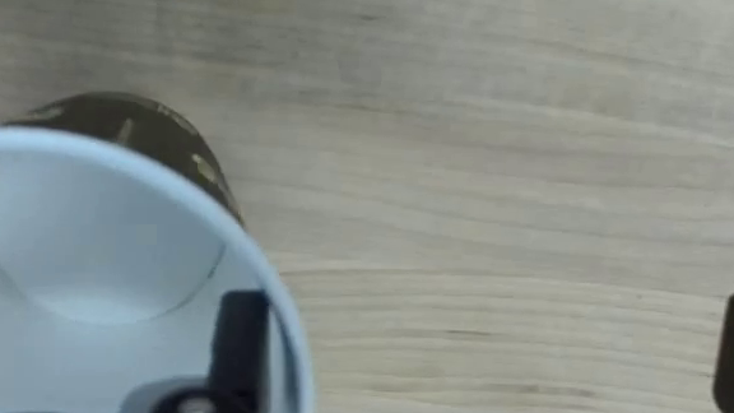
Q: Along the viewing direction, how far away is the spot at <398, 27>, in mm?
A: 238
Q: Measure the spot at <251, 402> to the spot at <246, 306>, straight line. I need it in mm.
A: 26
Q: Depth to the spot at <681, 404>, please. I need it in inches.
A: 10.9
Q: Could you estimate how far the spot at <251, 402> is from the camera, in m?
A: 0.125
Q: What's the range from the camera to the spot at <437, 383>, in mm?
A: 271
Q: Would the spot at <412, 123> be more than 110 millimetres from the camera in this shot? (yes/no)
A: yes
